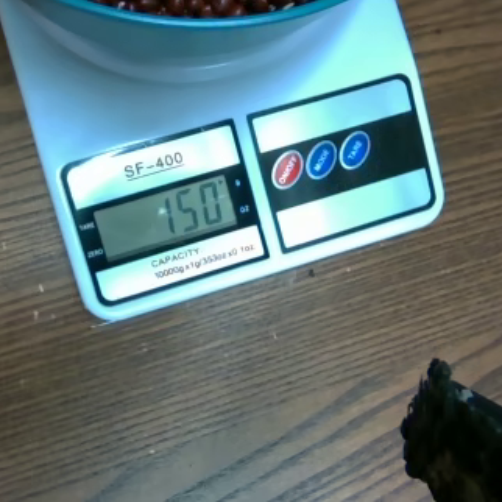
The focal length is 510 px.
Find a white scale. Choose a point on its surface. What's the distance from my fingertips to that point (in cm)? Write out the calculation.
Where the fingertips would meet: at (178, 402), depth ≈ 9.5 cm
White scale: at (234, 173), depth ≈ 19.6 cm
Ahead = object depth − fingertip depth = 19.6 − 9.5 = 10.1 cm
Right of the fingertips ≈ 2.1 cm
Down from the fingertips ≈ -5.3 cm
Distance = √(ahead² + right² + down²) = √(10.1² + 2.1² + (-5.3)²) = 11.6 cm
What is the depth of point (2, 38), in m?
0.210
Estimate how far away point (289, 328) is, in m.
0.214
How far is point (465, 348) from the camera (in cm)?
22.1
